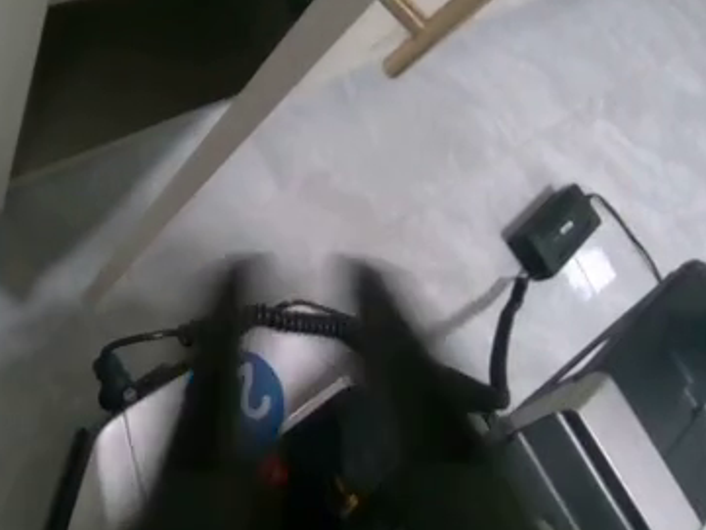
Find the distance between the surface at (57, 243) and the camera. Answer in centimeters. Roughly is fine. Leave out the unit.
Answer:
73
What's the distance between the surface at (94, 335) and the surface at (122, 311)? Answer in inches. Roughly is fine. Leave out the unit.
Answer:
2
